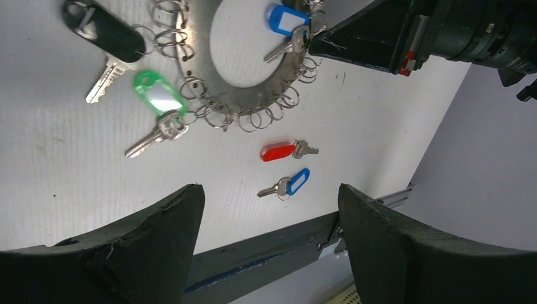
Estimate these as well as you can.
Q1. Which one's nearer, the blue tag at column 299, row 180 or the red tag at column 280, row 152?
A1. I'd say the red tag.

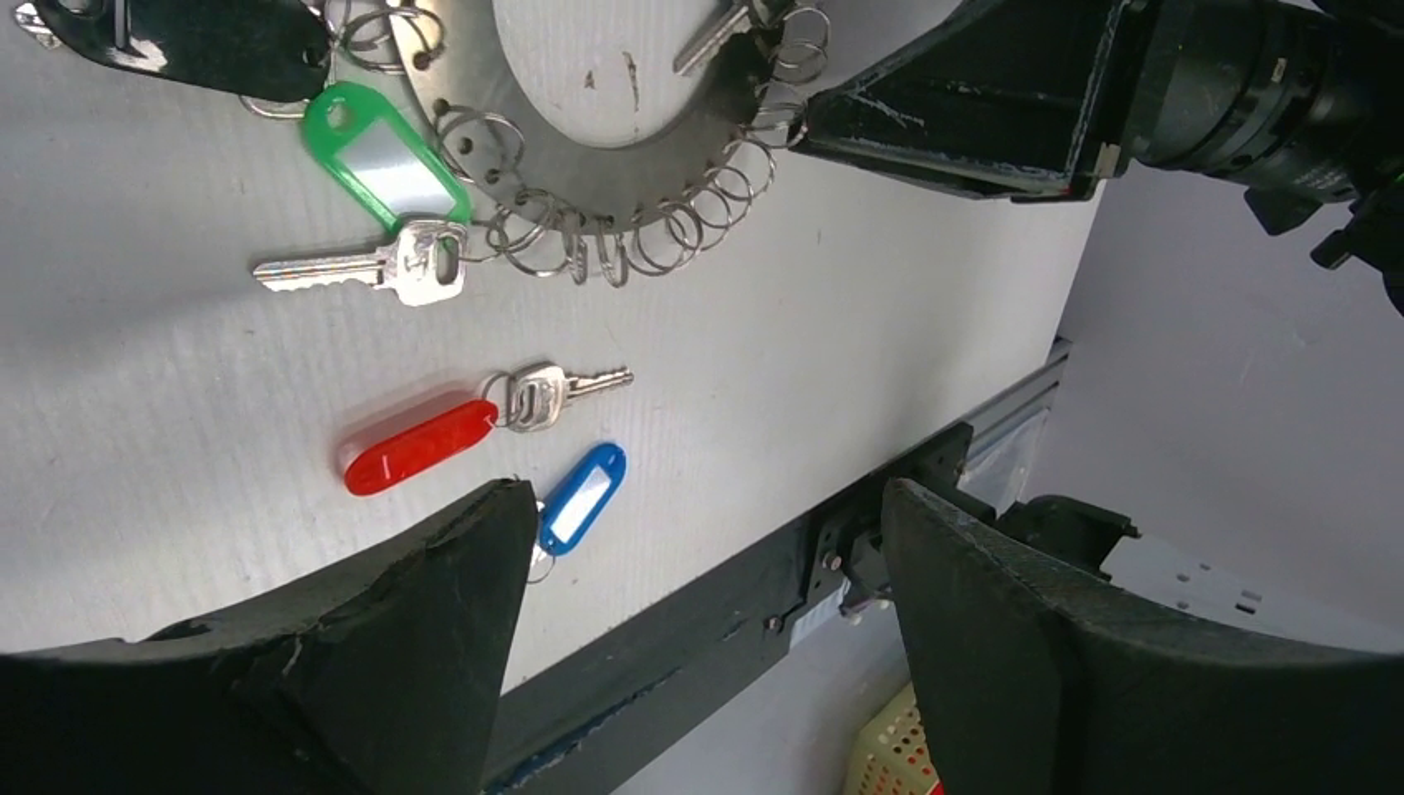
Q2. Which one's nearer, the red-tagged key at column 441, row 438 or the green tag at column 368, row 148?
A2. I'd say the green tag.

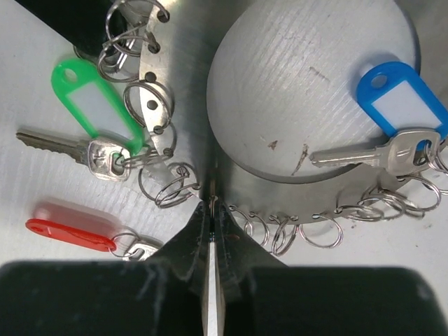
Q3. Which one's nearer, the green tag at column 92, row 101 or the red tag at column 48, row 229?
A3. I'd say the green tag.

